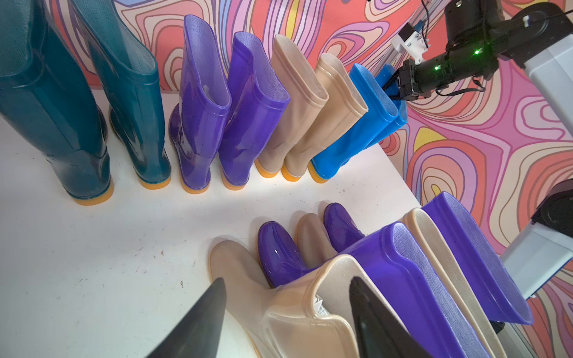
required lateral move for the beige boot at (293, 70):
right
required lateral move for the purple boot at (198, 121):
left
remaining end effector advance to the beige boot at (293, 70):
31.7 cm
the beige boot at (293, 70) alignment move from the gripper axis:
right by 1.1 cm, up by 8.4 cm
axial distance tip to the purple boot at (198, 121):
20.5 cm
